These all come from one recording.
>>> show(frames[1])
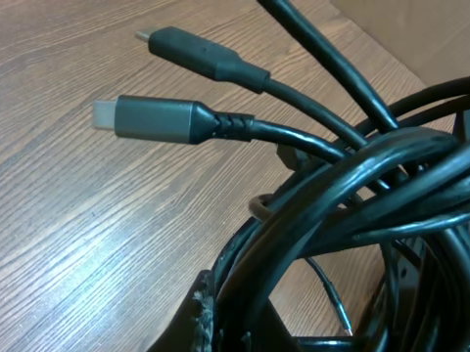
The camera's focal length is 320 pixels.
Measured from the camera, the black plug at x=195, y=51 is 10 centimeters away.
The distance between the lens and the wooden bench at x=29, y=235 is 35 centimeters.
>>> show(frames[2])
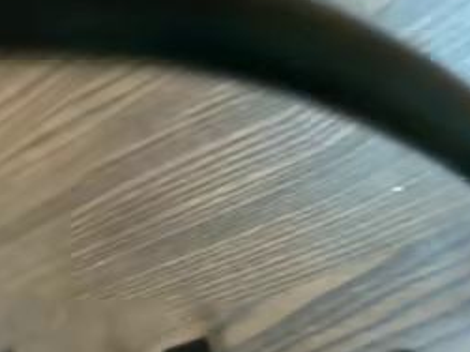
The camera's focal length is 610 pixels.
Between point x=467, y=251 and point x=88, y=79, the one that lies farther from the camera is point x=88, y=79.
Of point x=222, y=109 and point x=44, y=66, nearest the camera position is point x=222, y=109.
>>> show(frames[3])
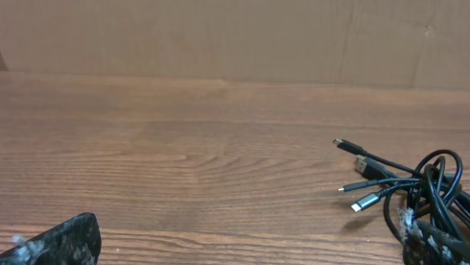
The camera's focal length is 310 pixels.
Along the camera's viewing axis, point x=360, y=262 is 27 centimeters out.
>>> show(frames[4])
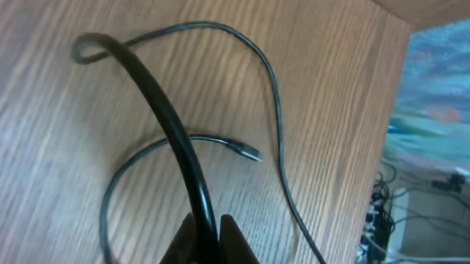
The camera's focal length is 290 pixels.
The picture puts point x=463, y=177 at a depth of 110 centimeters.
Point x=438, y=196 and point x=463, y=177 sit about 30 centimeters from each other.
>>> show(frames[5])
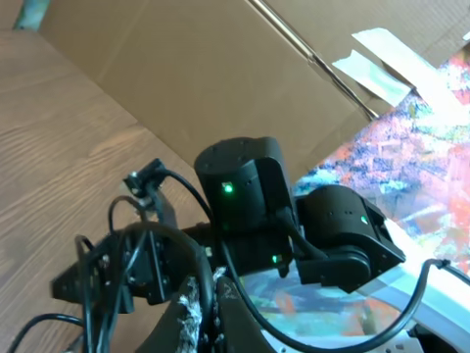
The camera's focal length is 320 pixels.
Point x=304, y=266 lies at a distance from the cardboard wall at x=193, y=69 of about 67 centimeters.
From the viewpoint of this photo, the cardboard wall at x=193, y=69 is 80 centimeters away.
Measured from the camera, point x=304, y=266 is 26 centimeters away.
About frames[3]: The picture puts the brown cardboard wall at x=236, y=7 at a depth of 55 centimeters.
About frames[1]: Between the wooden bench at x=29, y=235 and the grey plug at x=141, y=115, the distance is 33 centimeters.
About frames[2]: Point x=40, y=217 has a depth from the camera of 34 centimeters.
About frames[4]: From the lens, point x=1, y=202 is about 20 centimeters away.
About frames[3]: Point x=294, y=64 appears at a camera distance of 60 centimeters.
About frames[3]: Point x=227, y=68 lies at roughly 61 centimeters from the camera.
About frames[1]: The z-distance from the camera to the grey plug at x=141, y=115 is 9 centimeters.
